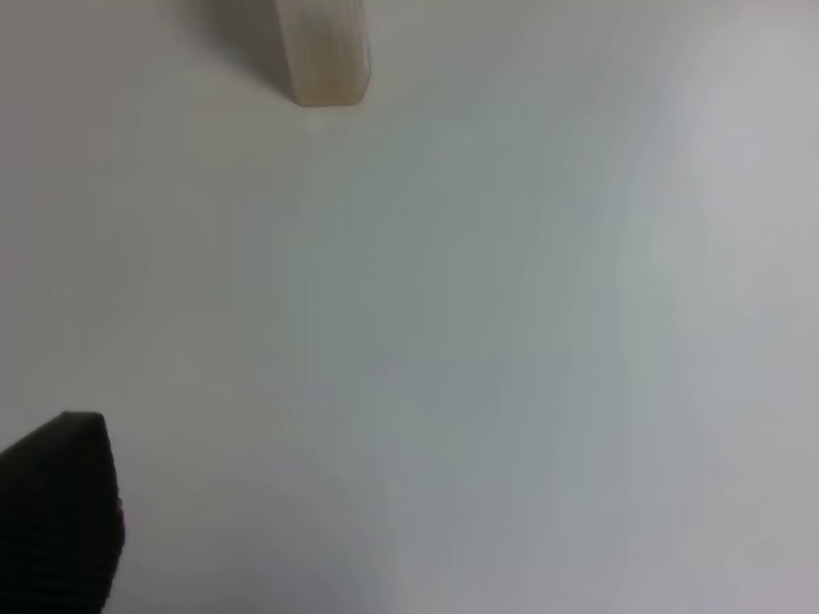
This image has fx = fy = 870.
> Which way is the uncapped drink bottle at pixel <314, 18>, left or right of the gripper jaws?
left
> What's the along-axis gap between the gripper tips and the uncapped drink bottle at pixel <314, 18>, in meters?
0.365
